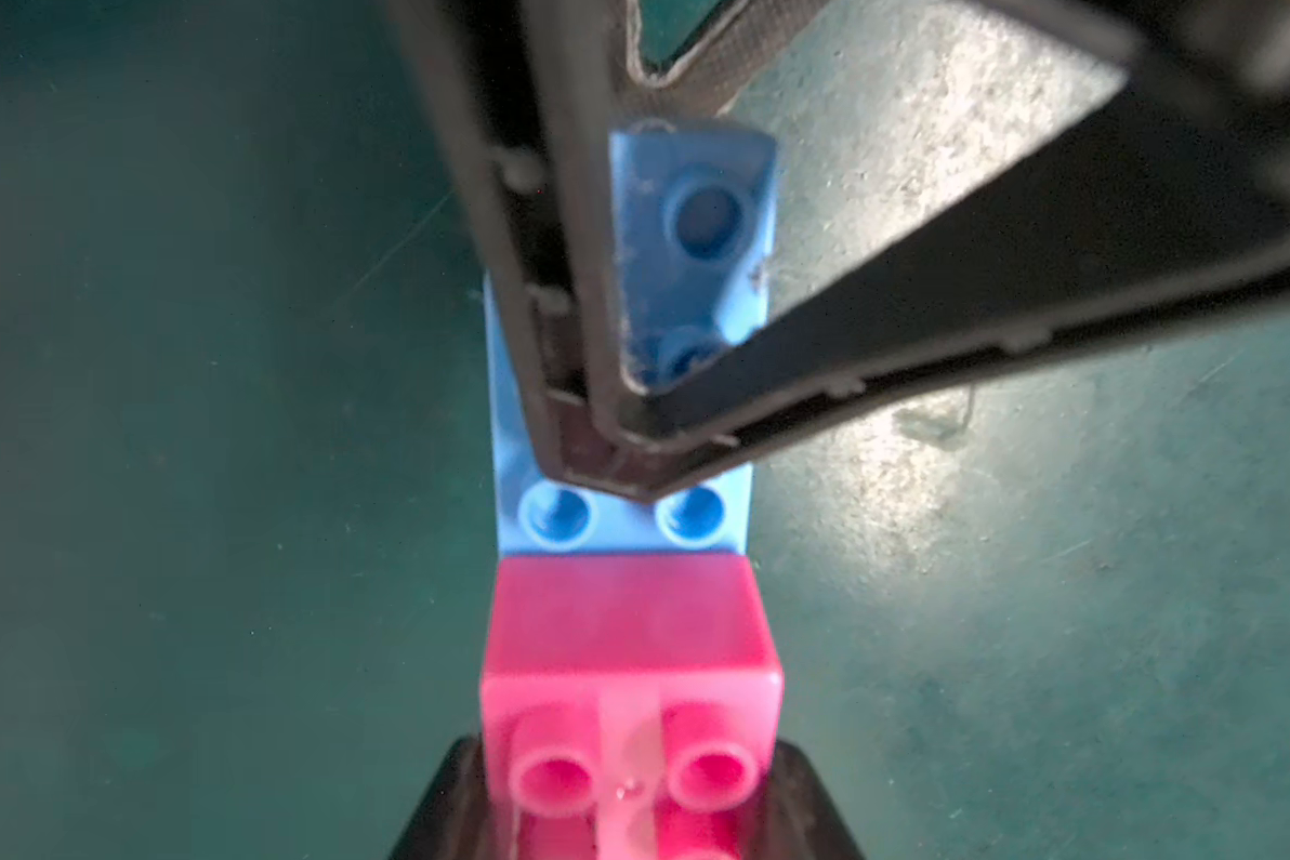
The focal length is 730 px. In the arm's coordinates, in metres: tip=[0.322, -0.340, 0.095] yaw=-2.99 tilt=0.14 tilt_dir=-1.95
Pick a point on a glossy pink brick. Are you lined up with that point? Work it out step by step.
Glossy pink brick: at (631, 645)
Spot straight below the gripper: (633, 788)
Offset right in the picture ≈ 0.000 m
Offset up in the picture ≈ 0.028 m
Picture right, in the arm's axes = (cos(yaw), sin(yaw)) = (cos(-2.99), sin(-2.99)) = (-0.989, -0.151)
Picture up, in the arm's axes = (-sin(yaw), cos(yaw)) = (0.151, -0.989)
Move = offset right · picture right + offset up · picture up = 0.000 · (-0.989, -0.151) + 0.028 · (0.151, -0.989) = (0.004, -0.028) m
Target = tip + move = (0.322, -0.340) + (0.004, -0.028) = (0.326, -0.368) m
Distance to move = √(0.004² + (-0.028)²) = 0.028 m
Lined up (within 0.02 m)? 0.028 ≥ 0.02, so no
